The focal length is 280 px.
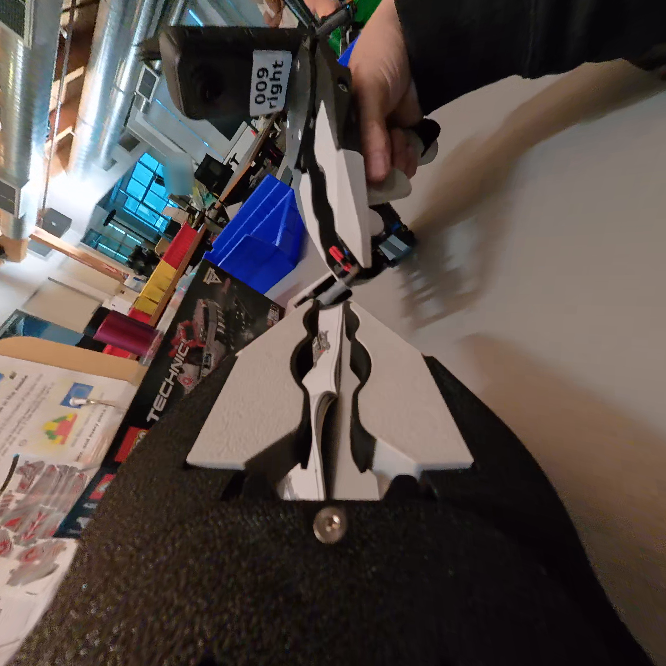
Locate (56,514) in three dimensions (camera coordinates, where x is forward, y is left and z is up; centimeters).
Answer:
(30.0, 29.7, -19.5)

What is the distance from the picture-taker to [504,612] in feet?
0.134

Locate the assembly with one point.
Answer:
(392, 247)

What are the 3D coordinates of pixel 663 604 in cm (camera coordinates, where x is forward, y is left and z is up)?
(10.2, -12.0, -9.9)

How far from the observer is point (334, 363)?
29.2 cm

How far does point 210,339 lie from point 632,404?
14.24 inches

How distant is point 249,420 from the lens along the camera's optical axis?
74 mm

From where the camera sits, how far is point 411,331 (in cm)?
24.5

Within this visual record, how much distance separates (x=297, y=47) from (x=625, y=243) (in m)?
0.245

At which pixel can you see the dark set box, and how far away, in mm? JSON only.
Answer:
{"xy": [202, 342], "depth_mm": 335}

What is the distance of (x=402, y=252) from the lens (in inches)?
11.63

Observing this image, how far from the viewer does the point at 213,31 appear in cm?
16.9

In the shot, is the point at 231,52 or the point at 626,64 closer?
the point at 231,52

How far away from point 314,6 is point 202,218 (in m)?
3.604

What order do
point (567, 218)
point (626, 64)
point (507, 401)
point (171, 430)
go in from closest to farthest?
point (171, 430)
point (507, 401)
point (567, 218)
point (626, 64)

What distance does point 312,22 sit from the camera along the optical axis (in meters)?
1.725

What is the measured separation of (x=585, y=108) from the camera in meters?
0.223

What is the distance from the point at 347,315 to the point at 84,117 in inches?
292.82
